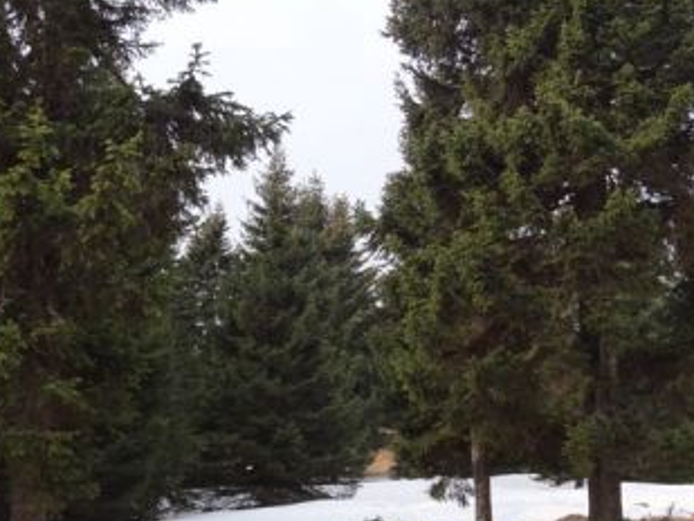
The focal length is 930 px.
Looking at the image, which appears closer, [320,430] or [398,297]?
[398,297]

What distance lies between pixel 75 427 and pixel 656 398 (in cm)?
766

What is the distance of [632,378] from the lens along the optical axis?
12.4m

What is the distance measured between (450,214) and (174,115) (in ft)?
17.3

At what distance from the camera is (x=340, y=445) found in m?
26.7

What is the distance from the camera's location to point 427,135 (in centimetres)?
1224

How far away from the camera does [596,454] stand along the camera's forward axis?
1130cm

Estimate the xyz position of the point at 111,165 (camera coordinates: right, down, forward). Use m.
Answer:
(-1.73, -0.70, 6.81)

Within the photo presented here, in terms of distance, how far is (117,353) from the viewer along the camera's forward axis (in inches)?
314

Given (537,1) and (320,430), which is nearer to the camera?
(537,1)

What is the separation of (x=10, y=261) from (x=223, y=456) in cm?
1961

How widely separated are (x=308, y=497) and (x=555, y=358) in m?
16.4

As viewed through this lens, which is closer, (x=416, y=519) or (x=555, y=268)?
(x=555, y=268)

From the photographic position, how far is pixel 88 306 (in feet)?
24.4

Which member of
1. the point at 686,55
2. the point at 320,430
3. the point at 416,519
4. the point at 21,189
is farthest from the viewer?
the point at 320,430

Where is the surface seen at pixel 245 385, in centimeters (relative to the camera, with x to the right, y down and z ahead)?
(-270, 333, 2502)

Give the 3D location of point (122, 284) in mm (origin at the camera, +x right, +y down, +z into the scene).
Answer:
(-1798, 186, 7476)

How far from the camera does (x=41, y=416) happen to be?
289 inches

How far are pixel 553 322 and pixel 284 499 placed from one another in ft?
55.2

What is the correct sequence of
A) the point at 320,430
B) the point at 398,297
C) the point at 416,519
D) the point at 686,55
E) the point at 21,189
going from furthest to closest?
the point at 320,430 > the point at 416,519 > the point at 398,297 > the point at 686,55 > the point at 21,189

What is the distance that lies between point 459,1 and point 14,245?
7.88m

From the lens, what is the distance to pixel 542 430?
12.6 meters

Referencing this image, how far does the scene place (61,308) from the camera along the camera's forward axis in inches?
300
